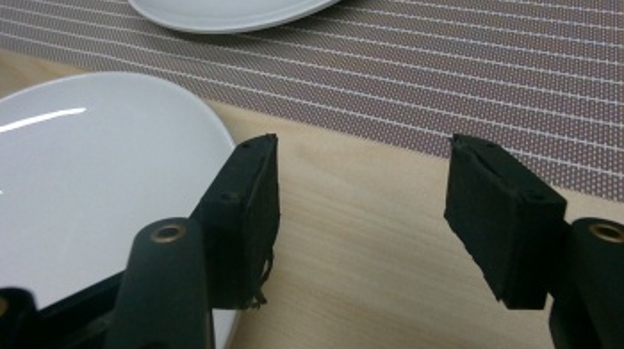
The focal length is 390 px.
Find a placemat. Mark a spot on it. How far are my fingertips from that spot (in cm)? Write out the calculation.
Where the fingertips would meet: at (361, 159), depth ≈ 11.2 cm
Placemat: at (469, 47), depth ≈ 20.9 cm
Ahead = object depth - fingertip depth = 20.9 - 11.2 = 9.7 cm
Right of the fingertips ≈ 6.6 cm
Down from the fingertips ≈ -5.5 cm
Distance = sqrt(ahead^2 + right^2 + down^2) = sqrt(9.7^2 + 6.6^2 + (-5.5)^2) = 13.0 cm
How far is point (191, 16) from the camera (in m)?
0.239
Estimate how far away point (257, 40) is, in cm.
23.8
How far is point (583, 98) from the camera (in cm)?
18.2
